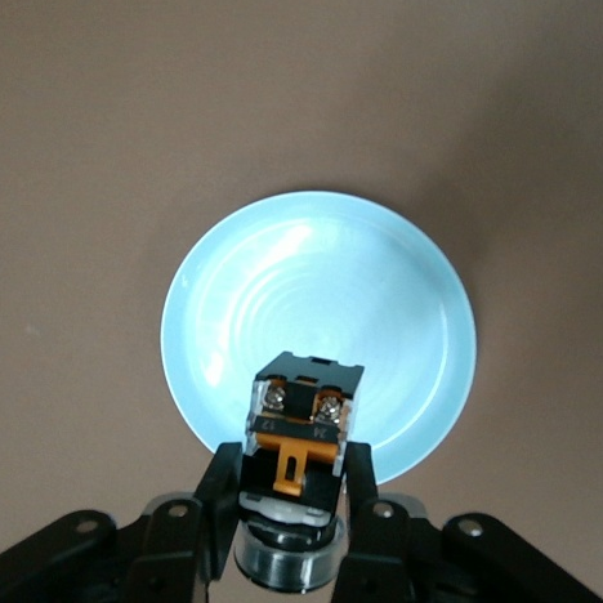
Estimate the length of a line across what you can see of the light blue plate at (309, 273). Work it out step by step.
Actual size ~ 18.2 cm
Edges: (167, 301), (474, 360)
Apparent size = sqrt((474 - 167)**2 + (360 - 301)**2) = 313 px
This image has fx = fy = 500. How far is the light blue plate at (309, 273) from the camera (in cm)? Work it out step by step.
Depth = focal length * actual size / apparent size = 500 * 18.2 / 313 = 29.1 cm
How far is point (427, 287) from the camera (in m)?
0.288
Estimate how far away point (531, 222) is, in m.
0.284
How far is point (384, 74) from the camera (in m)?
0.275
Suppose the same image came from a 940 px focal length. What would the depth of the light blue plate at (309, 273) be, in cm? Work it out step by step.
Depth = focal length * actual size / apparent size = 940 * 18.2 / 313 = 54.7 cm
